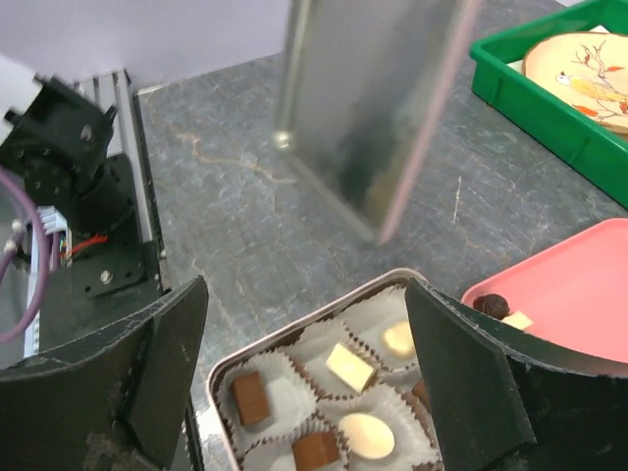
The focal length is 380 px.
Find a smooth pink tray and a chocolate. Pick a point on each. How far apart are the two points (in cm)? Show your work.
Smooth pink tray: pixel (570, 288), depth ≈ 34.0 cm
Chocolate: pixel (247, 388), depth ≈ 29.1 cm
Gap in the image plane ≈ 28.9 cm
Depth gap = 34.0 - 29.1 = 4.9 cm
Straight-line distance = √(gap in the image plane² + depth gap²) = √(28.9² + 4.9²) = 29.3 cm
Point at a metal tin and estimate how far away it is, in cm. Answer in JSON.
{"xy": [285, 336], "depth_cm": 29.3}
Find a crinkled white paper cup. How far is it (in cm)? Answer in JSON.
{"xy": [290, 396], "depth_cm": 29.8}
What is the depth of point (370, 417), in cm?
27.5
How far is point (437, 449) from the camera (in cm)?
25.8
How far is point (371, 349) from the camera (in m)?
0.295
